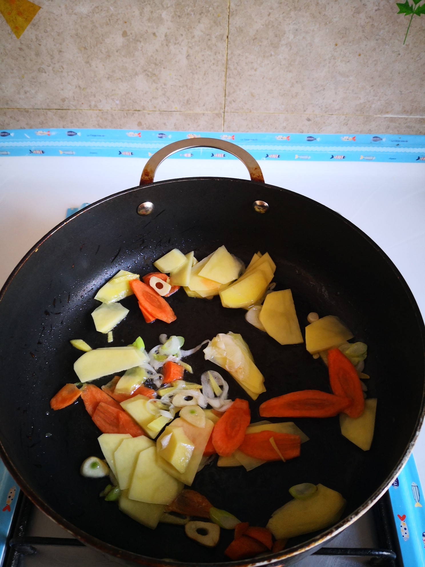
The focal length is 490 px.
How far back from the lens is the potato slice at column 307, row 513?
It's about 0.325 metres away.
